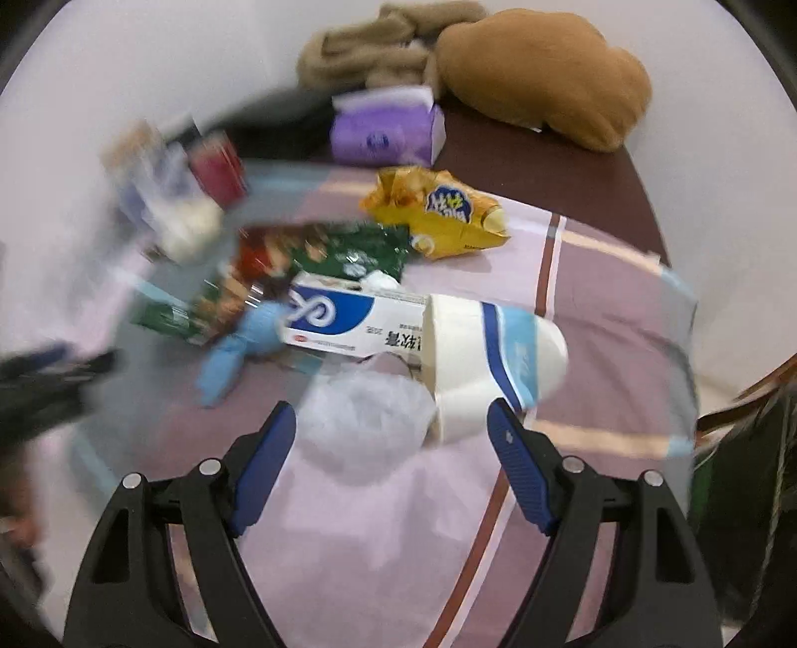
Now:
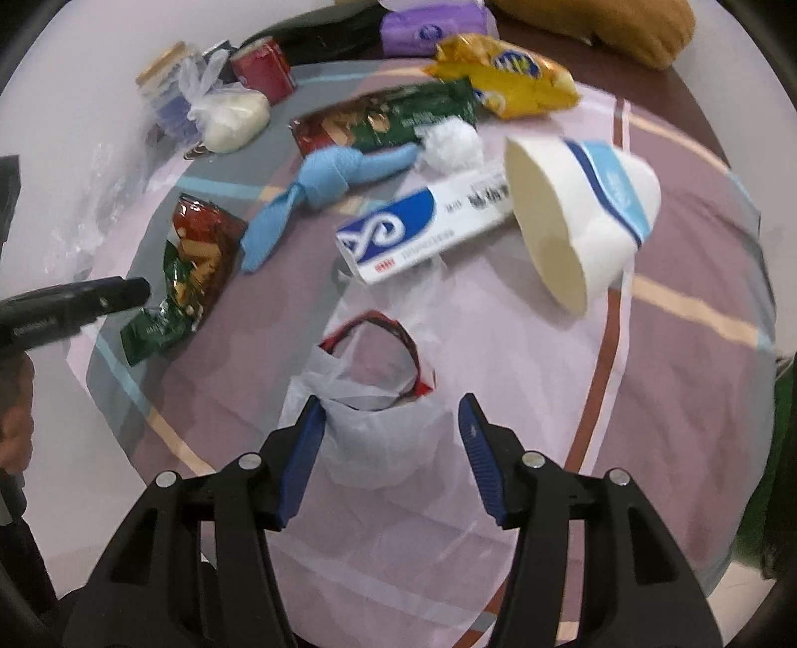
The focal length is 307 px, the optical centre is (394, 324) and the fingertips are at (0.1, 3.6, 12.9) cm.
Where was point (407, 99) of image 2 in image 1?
[345, 236]
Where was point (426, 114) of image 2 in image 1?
[359, 253]
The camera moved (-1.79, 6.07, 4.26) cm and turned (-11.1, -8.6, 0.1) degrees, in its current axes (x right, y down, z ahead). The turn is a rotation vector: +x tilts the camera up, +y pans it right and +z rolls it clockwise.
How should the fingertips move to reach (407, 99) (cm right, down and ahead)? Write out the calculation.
In image 1: (345, 236)
Lens distortion: too large to triangulate
Estimated depth ≈ 18.8 cm
Right of the camera ≈ 1.0 cm
Down from the camera ≈ -17.1 cm
Offset = (right, down, depth) - fingertips = (1.0, -17.1, 18.8) - (0.1, 3.6, 12.9) = (0.9, -20.7, 5.9) cm
Is that point where the fingertips would close? no
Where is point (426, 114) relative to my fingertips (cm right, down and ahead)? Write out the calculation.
In image 1: (359, 253)
Lens distortion: too large to triangulate
Estimated depth ≈ 19.6 cm
Right of the camera ≈ 2.4 cm
Down from the camera ≈ -16.1 cm
Offset = (right, down, depth) - fingertips = (2.4, -16.1, 19.6) - (0.1, 3.6, 12.9) = (2.3, -19.7, 6.7) cm
Is that point where the fingertips would close? no
